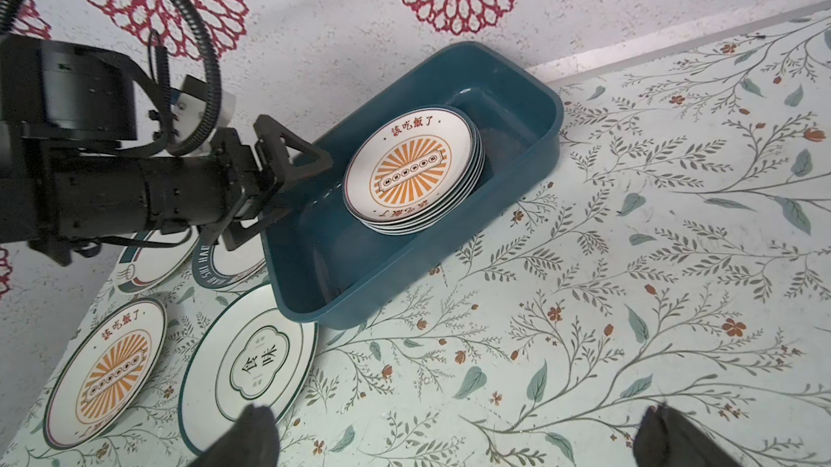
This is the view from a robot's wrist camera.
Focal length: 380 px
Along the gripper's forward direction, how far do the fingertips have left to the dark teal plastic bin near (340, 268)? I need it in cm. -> around 33.2 centimeters
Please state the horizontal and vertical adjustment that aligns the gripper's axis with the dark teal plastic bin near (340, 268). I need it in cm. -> 15.2 centimeters to the left, then 18.1 centimeters down
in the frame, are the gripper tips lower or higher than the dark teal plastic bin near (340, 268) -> lower
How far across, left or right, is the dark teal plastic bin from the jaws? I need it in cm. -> 15.2 centimeters to the left
